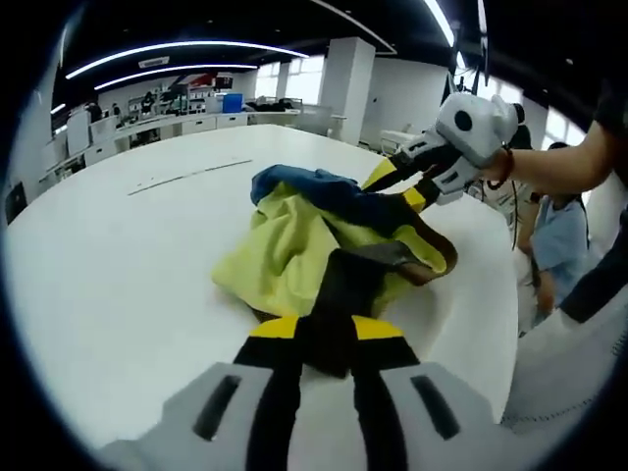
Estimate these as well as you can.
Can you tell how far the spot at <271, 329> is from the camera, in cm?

9.6

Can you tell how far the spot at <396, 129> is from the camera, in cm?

410.6

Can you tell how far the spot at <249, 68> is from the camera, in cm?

491.5

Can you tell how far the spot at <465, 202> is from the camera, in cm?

44.9

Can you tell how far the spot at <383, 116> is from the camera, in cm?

417.8

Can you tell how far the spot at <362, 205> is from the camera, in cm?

17.3

